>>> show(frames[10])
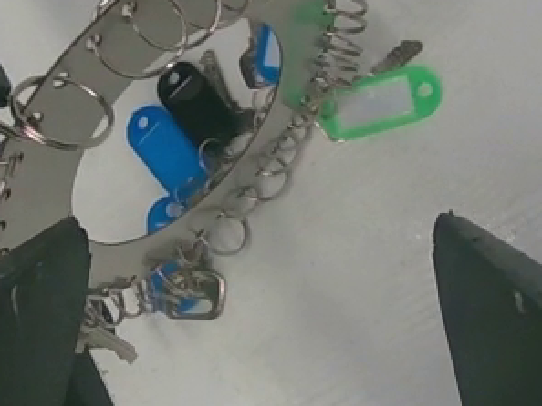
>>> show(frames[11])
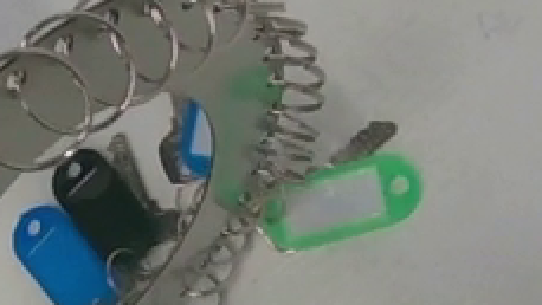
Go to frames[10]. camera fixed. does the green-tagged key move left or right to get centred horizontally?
left
